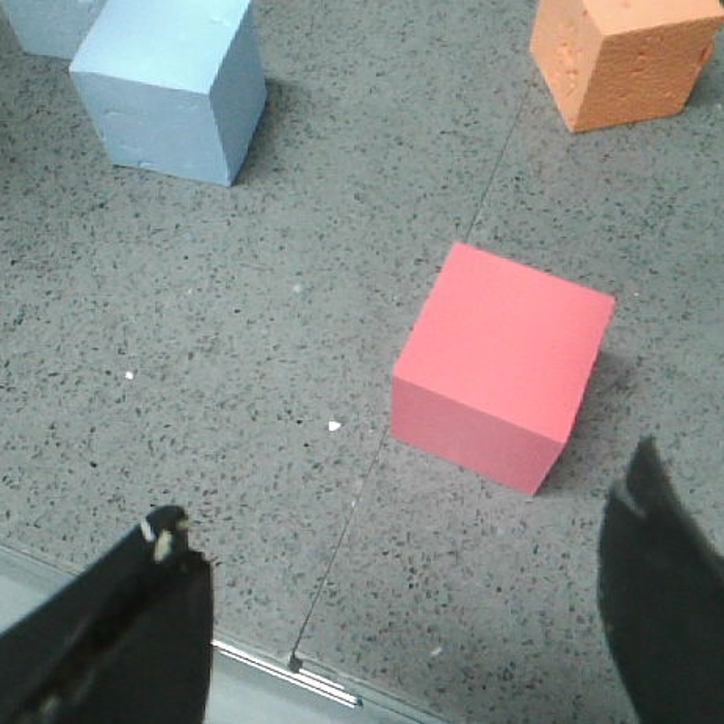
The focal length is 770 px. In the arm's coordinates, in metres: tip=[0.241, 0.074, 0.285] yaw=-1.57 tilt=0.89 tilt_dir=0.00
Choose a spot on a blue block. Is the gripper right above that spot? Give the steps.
Blue block: pixel (166, 72)
Where the gripper would land: (406, 695)
Error right in the image: about -0.093 m
Error up in the image: about 0.231 m
Image right, in the arm's axes = (cos(yaw), sin(yaw)) = (cos(-1.57), sin(-1.57)) = (0.001, -1.000)
Image up, in the arm's axes = (-sin(yaw), cos(yaw)) = (1.000, 0.001)
Move = error right * image right + error up * image up = -0.093 * (0.001, -1.000) + 0.231 * (1.000, 0.001) = (0.231, 0.093) m
Goal = tip + move = (0.241, 0.074) + (0.231, 0.093) = (0.472, 0.167) m
Distance to move = sqrt(0.231^2 + 0.093^2) = 0.249 m
Lined up (within 0.02 m)? 0.249 >= 0.02, so no
